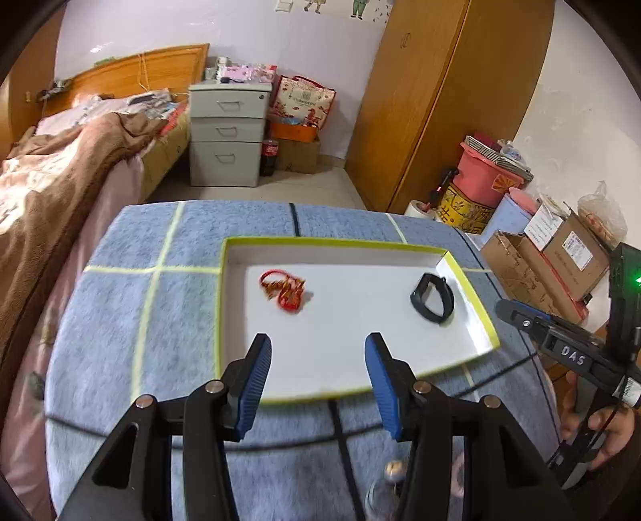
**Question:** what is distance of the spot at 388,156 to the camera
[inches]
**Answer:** 42.1 inches

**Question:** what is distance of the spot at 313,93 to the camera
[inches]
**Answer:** 45.5 inches

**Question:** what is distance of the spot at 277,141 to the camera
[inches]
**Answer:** 50.3 inches

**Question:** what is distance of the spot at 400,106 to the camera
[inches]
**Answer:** 35.9 inches

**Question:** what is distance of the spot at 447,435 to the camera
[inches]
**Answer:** 2.0 inches

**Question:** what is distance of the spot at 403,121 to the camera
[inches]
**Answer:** 35.7 inches

